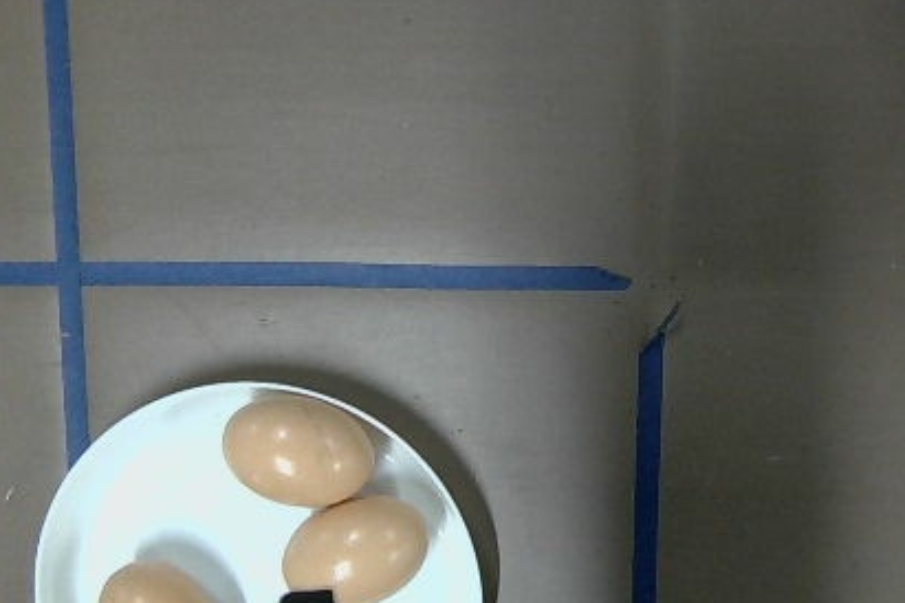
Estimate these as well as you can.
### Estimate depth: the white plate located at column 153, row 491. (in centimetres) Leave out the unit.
42.2

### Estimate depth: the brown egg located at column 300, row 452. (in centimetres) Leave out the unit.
38.7

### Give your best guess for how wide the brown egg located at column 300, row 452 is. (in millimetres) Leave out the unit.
41

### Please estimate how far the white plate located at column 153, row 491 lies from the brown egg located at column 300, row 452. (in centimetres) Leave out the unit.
8.1

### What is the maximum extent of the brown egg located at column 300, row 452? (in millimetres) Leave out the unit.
58

